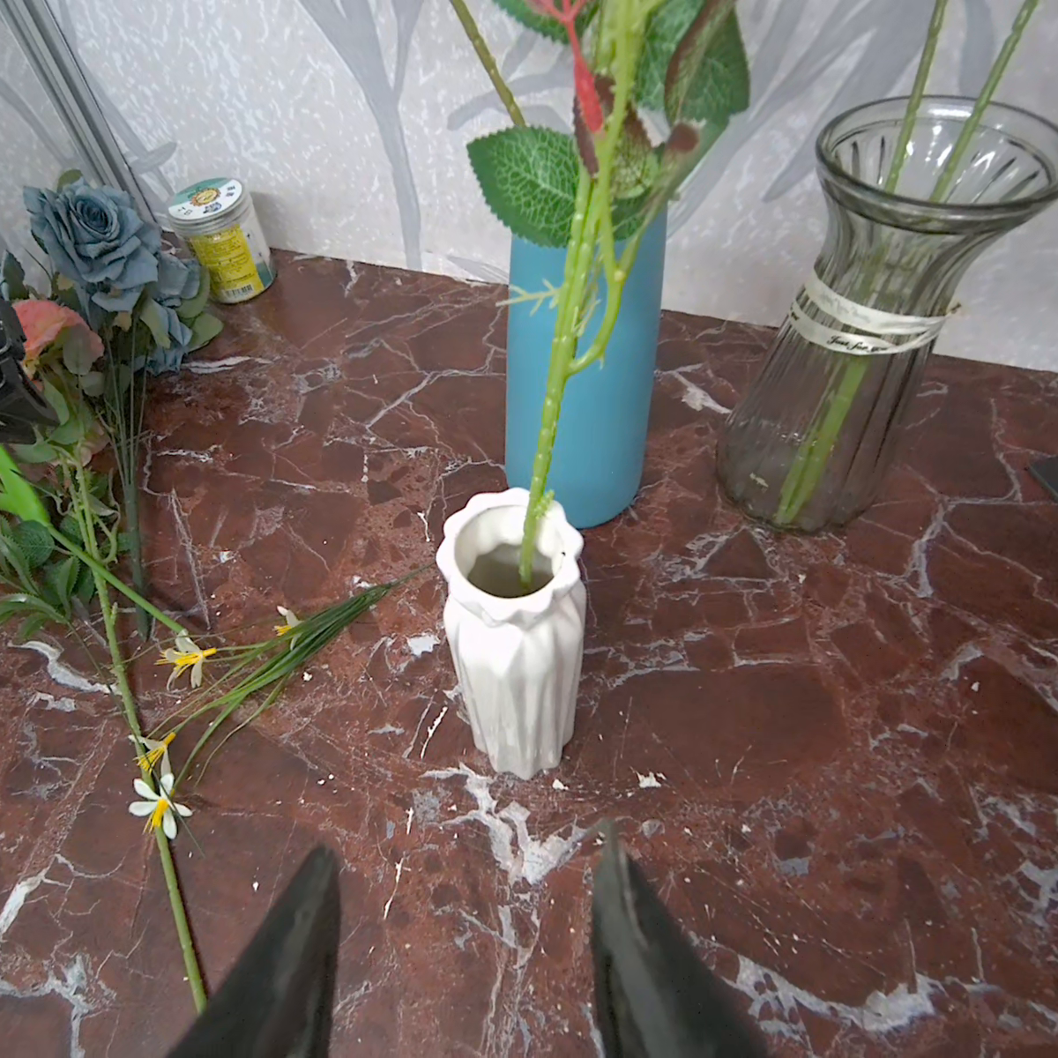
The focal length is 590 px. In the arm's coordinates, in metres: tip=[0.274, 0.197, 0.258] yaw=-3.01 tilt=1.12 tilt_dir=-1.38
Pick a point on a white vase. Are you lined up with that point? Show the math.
White vase: pixel (513, 641)
Going straight down, the gripper lands at: (530, 972)
Gap right in the image ≈ 0.005 m (as if seen from straight overhead; perspective puts the point's pixel left of the landing spot)
Gap up in the image ≈ 0.085 m
Image right, in the arm's axes = (cos(yaw), sin(yaw)) = (cos(-3.01), sin(-3.01)) = (-0.991, -0.131)
Image up, in the arm's axes = (-sin(yaw), cos(yaw)) = (0.131, -0.991)
Move = gap right * image right + gap up * image up = 0.005 * (-0.991, -0.131) + 0.085 * (0.131, -0.991) = (0.006, -0.085) m
Target = tip + move = (0.274, 0.197) + (0.006, -0.085) = (0.280, 0.112) m
Length of the move = sqrt(0.006^2 + (-0.085)^2) = 0.085 m
Lined up (within 0.02 m)? 0.085 >= 0.02, so no
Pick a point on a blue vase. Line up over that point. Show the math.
Blue vase: pixel (607, 394)
Going straight down, the gripper lands at: (530, 972)
Gap right in the image ≈ 0.064 m
Gap up in the image ≈ 0.245 m
Image right, in the arm's axes = (cos(yaw), sin(yaw)) = (cos(-3.01), sin(-3.01)) = (-0.991, -0.131)
Image up, in the arm's axes = (-sin(yaw), cos(yaw)) = (0.131, -0.991)
Move = gap right * image right + gap up * image up = 0.064 * (-0.991, -0.131) + 0.245 * (0.131, -0.991) = (-0.031, -0.251) m
Target = tip + move = (0.274, 0.197) + (-0.031, -0.251) = (0.243, -0.054) m
Length of the move = sqrt((-0.031)^2 + (-0.251)^2) = 0.253 m
Lined up to begin with (within 0.02 m)? 0.253 >= 0.02, so no
